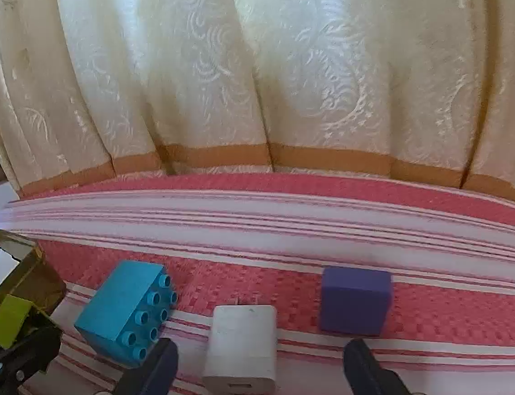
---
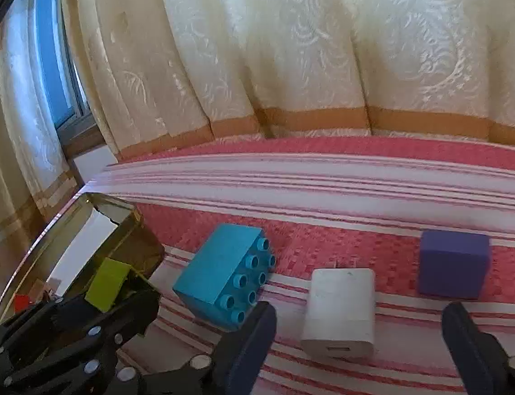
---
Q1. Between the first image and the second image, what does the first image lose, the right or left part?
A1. Left.

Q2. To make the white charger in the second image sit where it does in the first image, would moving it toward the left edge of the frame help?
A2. Yes.

